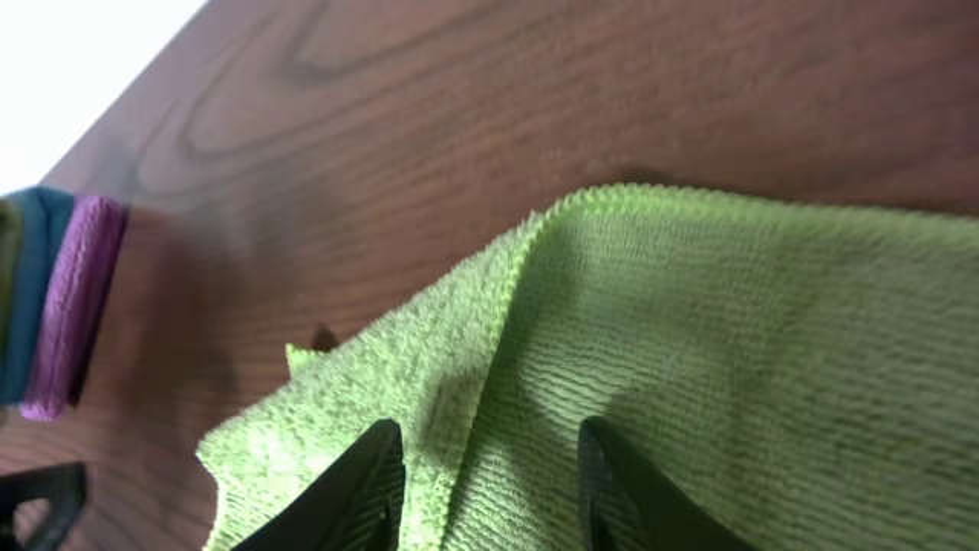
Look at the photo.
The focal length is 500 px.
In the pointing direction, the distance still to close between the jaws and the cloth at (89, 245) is 218 mm.
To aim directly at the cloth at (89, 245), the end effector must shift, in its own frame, down.
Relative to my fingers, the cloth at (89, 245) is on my left.
